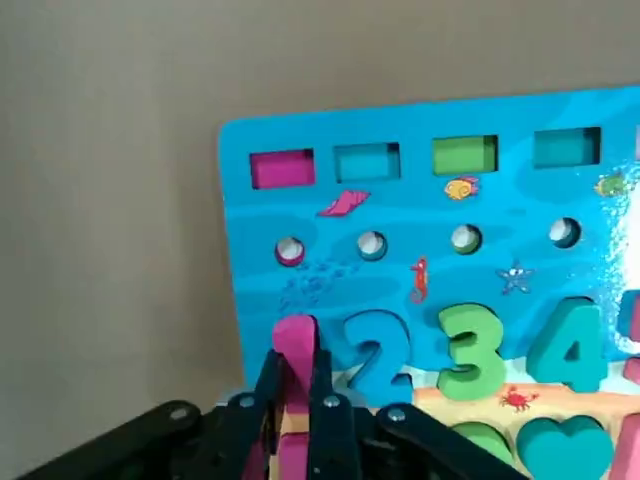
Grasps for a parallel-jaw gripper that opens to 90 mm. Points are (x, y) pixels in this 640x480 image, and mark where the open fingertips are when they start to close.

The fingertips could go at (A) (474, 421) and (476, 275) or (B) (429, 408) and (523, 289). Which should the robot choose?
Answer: A

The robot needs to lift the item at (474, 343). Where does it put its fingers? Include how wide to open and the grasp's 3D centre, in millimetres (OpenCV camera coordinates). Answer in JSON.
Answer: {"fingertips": [[463, 412], [478, 286]], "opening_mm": 59, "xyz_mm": [65, 47, 170]}

